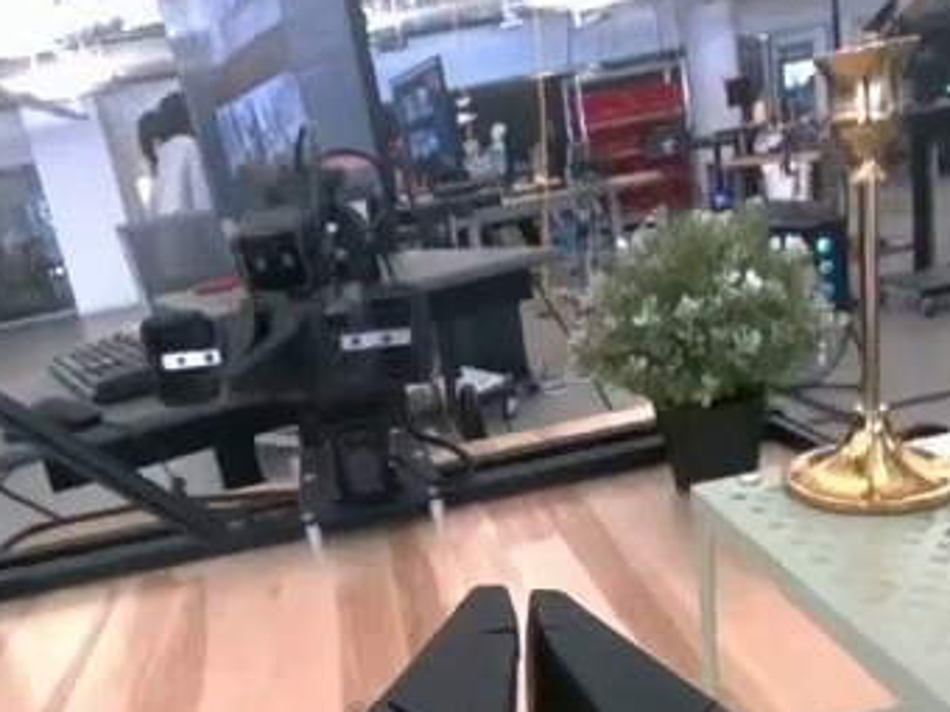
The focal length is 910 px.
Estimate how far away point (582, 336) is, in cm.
68.6
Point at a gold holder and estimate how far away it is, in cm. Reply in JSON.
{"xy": [870, 476], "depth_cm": 33.2}
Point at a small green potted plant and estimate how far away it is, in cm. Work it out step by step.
Pixel: (708, 314)
Endpoints: (643, 395), (809, 262)
Size in pixels = sqrt((809 - 643)^2 + (395 - 262)^2) = 213 px
True size ≈ 15.6 cm
Distance = focal length * true size / size in pixels = 910 * 15.6 / 213 = 66.6 cm
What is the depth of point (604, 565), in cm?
62.2
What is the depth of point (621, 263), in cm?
66.3
